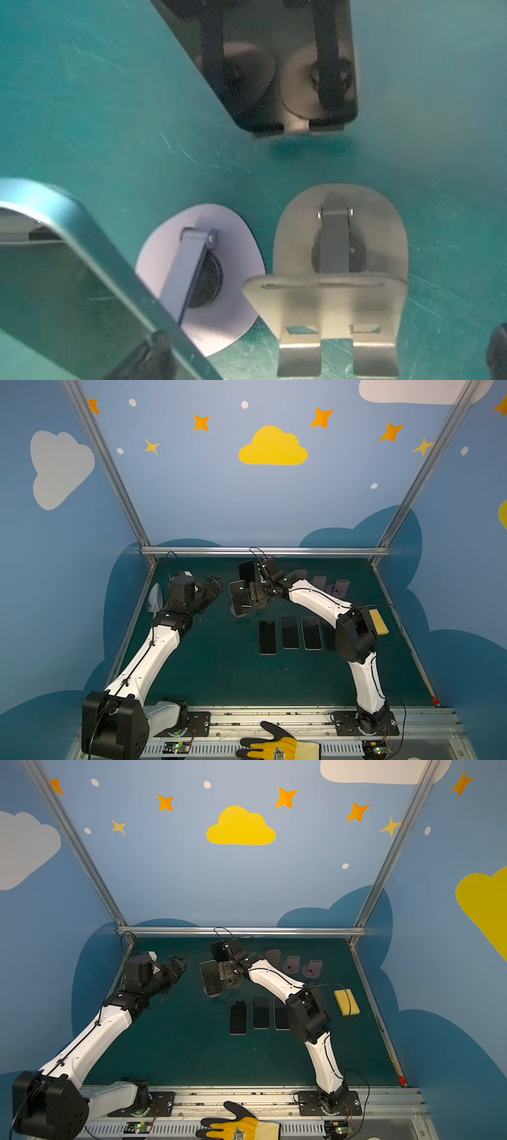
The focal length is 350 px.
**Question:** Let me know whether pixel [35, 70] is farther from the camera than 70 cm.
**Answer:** no

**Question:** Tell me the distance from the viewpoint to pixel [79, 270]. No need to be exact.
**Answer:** approximately 10 cm

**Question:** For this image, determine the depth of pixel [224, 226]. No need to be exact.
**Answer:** approximately 24 cm

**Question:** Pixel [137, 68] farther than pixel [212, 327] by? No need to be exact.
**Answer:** approximately 4 cm

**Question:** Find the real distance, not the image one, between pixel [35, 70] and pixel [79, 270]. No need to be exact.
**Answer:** approximately 25 cm

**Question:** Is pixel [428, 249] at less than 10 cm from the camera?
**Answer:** no

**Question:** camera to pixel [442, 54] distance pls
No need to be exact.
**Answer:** approximately 20 cm

